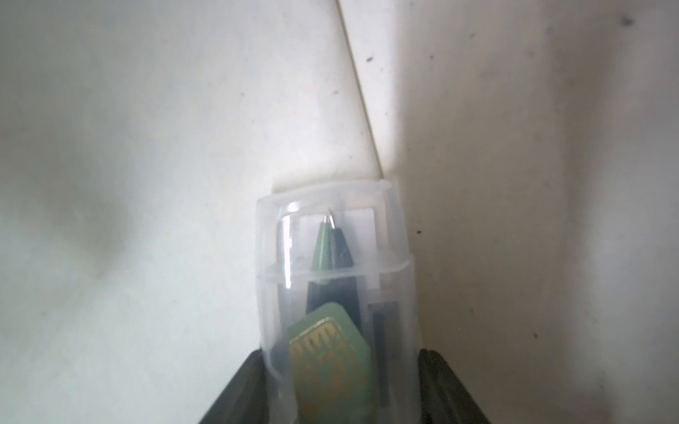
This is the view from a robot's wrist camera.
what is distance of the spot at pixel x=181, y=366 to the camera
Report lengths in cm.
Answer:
Approx. 9.9 centimeters.
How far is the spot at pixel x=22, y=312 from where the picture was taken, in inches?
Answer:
Approx. 3.3 inches.
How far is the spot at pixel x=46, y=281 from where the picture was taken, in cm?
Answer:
Approx. 8.2 centimeters.
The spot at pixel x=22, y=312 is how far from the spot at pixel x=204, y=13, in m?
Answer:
Approx. 0.095 meters.
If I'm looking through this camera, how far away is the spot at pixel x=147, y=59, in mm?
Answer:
Approx. 77 millimeters.
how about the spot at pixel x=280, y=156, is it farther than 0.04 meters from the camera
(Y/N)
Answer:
Y.
